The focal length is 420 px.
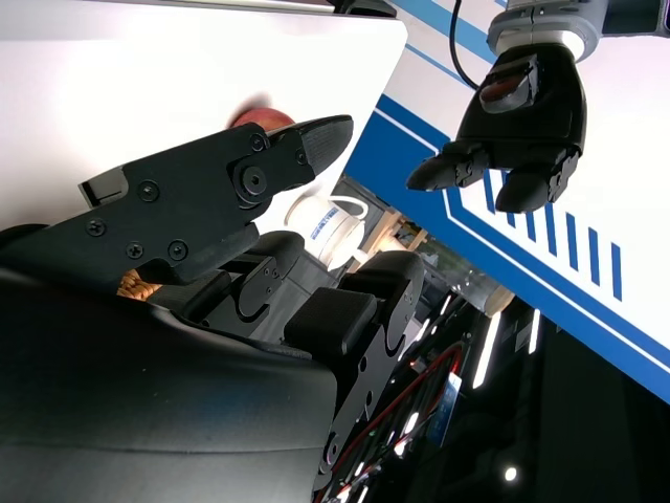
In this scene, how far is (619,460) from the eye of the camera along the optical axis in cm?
260.7

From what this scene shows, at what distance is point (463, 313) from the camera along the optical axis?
5622 millimetres

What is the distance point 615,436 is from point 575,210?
2.517 meters

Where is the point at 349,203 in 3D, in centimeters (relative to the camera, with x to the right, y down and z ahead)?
(1.8, -7.8, 64.2)

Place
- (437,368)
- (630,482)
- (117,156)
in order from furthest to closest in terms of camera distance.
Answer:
1. (437,368)
2. (630,482)
3. (117,156)

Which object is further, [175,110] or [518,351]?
[518,351]

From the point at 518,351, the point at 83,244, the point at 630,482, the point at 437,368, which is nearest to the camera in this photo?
the point at 83,244

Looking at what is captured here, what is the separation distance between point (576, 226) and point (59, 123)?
1.117 meters

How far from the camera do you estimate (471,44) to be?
98.9cm

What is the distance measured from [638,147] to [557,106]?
2.573ft

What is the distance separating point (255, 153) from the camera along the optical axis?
8.2 cm

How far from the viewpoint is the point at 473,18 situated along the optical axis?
960mm

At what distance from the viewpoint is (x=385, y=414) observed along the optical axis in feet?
17.113

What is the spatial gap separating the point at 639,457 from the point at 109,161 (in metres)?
3.310

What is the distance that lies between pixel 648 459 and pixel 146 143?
3264 mm

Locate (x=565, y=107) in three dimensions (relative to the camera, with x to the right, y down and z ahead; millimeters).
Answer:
(160, -103, 286)

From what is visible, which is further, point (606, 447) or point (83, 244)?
point (606, 447)

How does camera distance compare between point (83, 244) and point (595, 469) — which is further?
point (595, 469)

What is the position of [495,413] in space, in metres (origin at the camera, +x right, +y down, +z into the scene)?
(1.509, 1.523, 3.924)

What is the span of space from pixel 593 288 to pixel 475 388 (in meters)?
3.746

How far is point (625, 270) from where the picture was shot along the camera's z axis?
102.9 cm

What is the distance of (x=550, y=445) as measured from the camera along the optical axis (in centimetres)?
312.9

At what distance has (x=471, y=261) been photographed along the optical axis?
1.210 metres
